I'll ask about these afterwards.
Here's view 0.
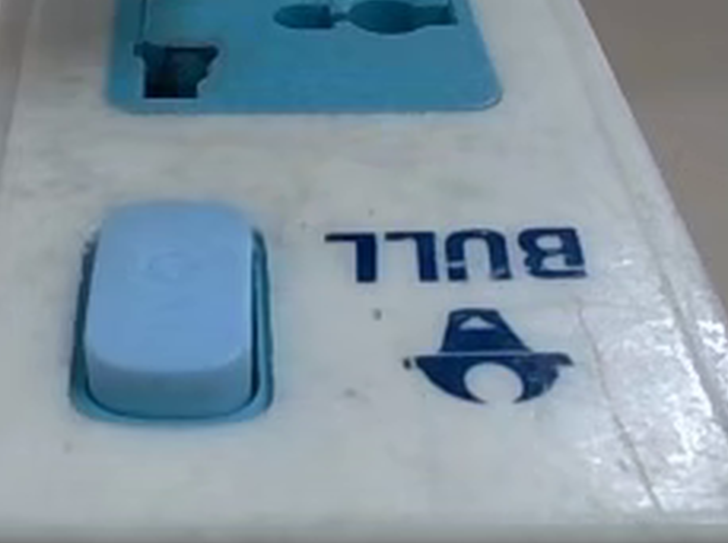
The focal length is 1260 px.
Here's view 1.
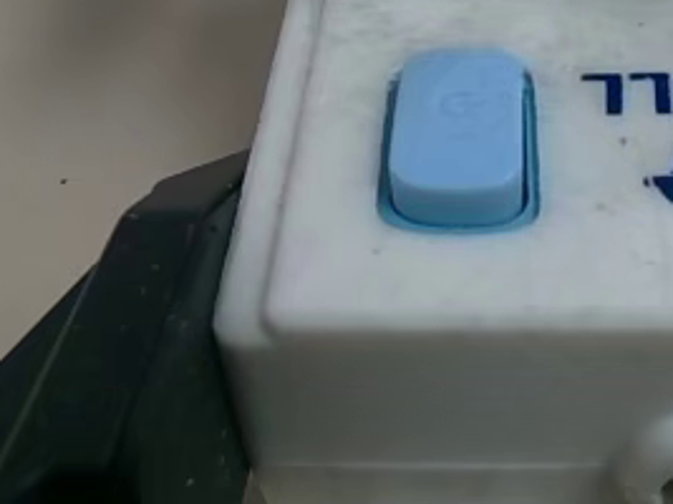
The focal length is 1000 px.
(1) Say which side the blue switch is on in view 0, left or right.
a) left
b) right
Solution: a
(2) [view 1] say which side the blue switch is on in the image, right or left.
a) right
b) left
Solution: a
